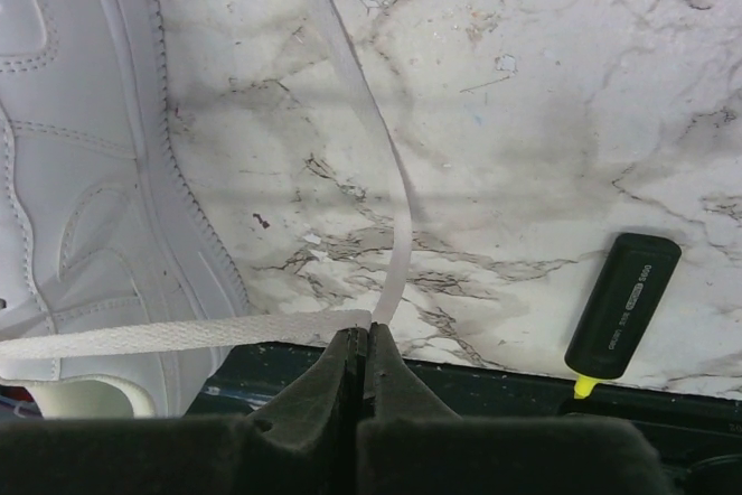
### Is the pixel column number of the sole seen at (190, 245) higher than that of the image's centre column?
no

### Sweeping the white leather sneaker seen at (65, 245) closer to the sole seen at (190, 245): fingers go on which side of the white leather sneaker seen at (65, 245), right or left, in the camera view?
left

